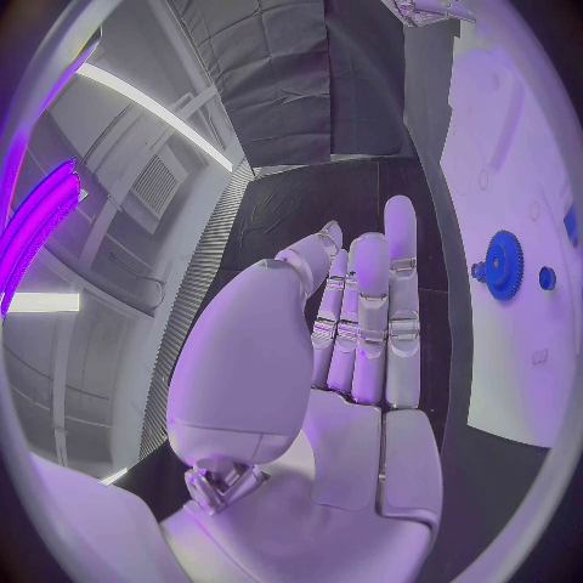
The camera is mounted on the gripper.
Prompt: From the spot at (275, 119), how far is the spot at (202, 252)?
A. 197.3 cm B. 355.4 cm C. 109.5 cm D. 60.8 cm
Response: C

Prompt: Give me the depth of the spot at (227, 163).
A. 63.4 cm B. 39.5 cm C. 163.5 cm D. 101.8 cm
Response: C

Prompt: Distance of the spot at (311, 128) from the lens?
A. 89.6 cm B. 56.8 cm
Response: A

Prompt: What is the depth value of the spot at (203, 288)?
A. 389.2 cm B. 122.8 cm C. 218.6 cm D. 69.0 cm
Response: B

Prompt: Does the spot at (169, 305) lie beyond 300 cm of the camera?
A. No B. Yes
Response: A

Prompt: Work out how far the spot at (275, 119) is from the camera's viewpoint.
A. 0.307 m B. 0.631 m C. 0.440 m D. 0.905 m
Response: D

